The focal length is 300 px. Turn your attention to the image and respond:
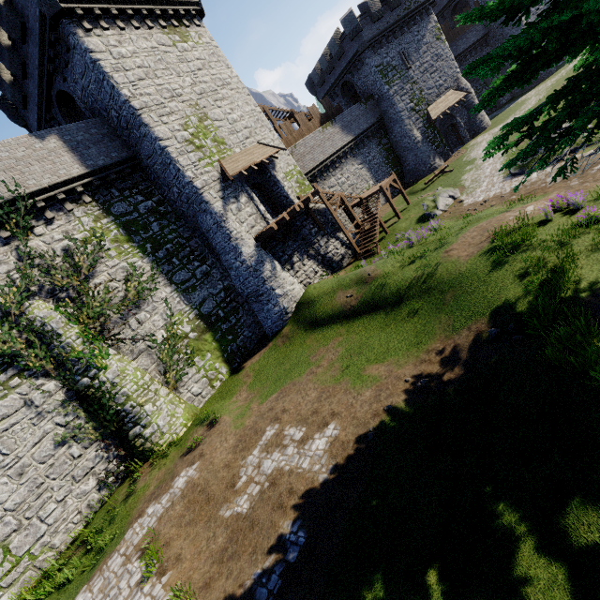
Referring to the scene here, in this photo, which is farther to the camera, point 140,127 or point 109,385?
point 140,127

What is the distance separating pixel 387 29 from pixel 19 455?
4268cm

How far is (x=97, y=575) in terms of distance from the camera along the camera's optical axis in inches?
396

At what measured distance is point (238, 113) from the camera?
21.1m

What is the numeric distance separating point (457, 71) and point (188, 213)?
34.7 m

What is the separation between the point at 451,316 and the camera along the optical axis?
34.6 feet

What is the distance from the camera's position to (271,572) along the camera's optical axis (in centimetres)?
692

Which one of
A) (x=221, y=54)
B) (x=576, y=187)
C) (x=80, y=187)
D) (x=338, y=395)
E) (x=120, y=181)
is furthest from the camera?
(x=221, y=54)

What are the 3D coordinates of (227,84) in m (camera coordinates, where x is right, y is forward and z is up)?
(-5.09, 21.03, 15.08)

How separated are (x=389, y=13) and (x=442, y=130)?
12468 millimetres

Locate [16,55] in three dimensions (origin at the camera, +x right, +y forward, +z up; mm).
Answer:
(-15937, 16859, 13725)

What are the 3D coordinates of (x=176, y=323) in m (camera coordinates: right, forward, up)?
(-7.32, 17.81, -1.42)

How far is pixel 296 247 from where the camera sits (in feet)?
72.8

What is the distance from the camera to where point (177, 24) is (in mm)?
19156

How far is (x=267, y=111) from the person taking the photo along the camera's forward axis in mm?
27250

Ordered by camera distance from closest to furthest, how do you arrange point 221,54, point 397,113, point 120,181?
1. point 120,181
2. point 221,54
3. point 397,113

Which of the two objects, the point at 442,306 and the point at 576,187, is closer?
the point at 442,306

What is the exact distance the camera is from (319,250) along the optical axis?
2298cm

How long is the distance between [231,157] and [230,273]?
24.9ft

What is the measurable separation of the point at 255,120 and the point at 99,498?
24.5 metres

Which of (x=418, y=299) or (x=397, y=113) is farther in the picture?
(x=397, y=113)

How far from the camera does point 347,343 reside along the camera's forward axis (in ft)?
47.3

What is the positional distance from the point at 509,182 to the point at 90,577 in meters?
26.9
